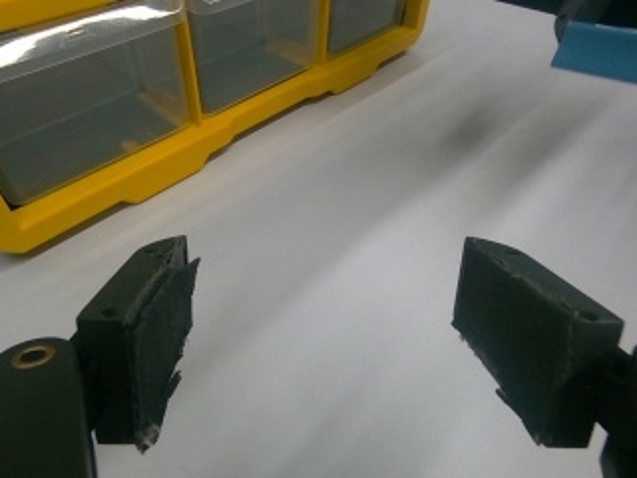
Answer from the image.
Query: Between the spot at pixel <16, 359> and the spot at pixel <560, 46>, how much farther out is the latter?
A) 6 in
B) 4 in
Result: A) 6 in
Query: What's the depth to the spot at pixel <590, 271>?
A) 18 in
B) 10 in
C) 32 in
D) 5 in
Result: B) 10 in
Query: Taking the spot at pixel <317, 417> as the reference, how far behind it is the spot at pixel <504, 112> in depth?
A) 7 in
B) 3 in
C) 5 in
Result: A) 7 in
Query: Less than 4 in from the camera: is that where the spot at pixel <104, 387> is?
A) Yes
B) No
Result: A) Yes
Query: Depth of the spot at pixel <237, 445> from the viewer?
A) 7 in
B) 3 in
C) 1 in
Result: A) 7 in
Query: Please give distance of the spot at pixel <237, 445> from the spot at pixel <104, 387>.
A) 3 in
B) 5 in
C) 8 in
Result: B) 5 in
